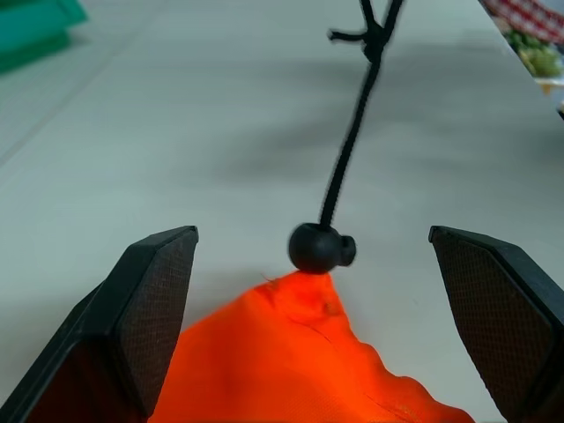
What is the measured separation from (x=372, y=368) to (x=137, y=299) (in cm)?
9.2

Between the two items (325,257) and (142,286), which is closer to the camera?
(142,286)

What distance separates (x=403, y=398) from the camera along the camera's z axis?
0.380 feet

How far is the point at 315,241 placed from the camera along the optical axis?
0.349 ft

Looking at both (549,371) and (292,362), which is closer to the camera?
(549,371)

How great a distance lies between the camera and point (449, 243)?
0.305 feet

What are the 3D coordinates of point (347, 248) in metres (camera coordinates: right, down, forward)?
(0.021, 0.011, 0.111)

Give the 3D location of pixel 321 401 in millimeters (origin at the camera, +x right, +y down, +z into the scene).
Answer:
(12, 59, 109)

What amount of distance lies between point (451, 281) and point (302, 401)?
58 mm

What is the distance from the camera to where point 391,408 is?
0.377ft

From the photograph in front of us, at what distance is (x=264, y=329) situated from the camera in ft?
0.388

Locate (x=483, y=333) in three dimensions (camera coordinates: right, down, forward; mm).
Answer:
(45, 27, 76)

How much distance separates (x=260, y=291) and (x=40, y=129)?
221 millimetres

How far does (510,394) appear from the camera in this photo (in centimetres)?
6.7

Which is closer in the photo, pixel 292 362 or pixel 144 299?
pixel 144 299

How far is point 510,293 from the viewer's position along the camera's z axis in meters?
0.067

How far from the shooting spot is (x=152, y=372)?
68 millimetres

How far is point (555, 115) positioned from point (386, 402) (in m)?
0.282

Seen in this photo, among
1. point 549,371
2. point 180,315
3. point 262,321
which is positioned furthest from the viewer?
point 262,321

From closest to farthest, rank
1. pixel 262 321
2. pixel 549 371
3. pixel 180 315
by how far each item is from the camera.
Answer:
pixel 549 371, pixel 180 315, pixel 262 321

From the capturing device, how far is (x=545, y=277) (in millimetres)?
67

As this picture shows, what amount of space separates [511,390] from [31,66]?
15.48 inches
